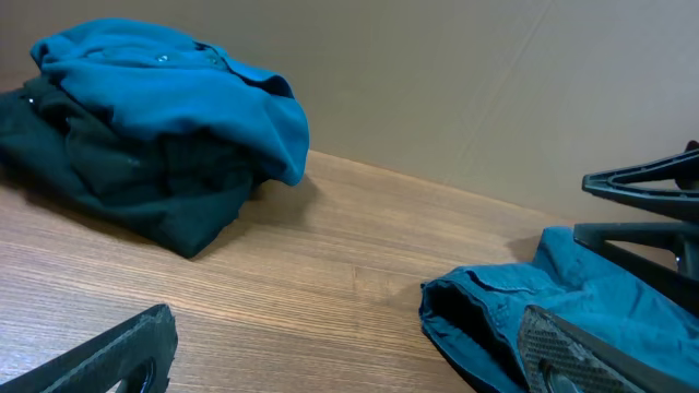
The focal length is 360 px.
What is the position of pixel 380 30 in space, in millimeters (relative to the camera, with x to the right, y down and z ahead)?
(44, -245, 518)

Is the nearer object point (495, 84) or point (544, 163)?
point (495, 84)

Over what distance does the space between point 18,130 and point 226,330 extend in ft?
0.867

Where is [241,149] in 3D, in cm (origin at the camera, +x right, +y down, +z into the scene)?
(-10.9, -4.9, 35.6)

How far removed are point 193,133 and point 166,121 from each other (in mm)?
31

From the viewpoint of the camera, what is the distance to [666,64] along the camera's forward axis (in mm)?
554

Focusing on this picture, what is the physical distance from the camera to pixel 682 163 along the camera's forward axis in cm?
20.7

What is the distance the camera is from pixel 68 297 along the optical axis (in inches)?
10.19

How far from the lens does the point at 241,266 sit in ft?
1.109

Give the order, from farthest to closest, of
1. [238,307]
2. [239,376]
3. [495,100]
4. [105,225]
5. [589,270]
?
[495,100] → [589,270] → [105,225] → [238,307] → [239,376]

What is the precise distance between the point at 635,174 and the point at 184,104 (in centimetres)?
34.3

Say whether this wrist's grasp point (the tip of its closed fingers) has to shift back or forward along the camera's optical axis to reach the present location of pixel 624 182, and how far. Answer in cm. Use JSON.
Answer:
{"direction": "forward", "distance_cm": 12.3}

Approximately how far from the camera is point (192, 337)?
26.2 cm

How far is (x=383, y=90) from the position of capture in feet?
1.853

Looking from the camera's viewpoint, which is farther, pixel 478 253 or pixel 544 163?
pixel 544 163

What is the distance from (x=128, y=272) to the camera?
293mm

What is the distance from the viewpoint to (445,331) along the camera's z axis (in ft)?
1.099

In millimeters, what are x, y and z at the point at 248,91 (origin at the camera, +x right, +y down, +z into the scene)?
(-108, -112, 374)

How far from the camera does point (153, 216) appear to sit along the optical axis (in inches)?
12.33

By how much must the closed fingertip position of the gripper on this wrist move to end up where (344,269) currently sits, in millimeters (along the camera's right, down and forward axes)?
(-5, 44, 286)

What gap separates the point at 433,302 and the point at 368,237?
0.120m

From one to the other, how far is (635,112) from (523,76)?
217 millimetres

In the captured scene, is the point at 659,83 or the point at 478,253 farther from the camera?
the point at 659,83

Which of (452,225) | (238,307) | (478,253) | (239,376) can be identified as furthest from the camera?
(452,225)

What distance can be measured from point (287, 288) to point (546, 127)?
0.524 meters

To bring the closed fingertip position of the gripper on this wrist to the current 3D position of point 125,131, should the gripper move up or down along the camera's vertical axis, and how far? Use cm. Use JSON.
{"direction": "up", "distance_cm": 8.9}

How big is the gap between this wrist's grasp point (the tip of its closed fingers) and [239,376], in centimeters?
19.6
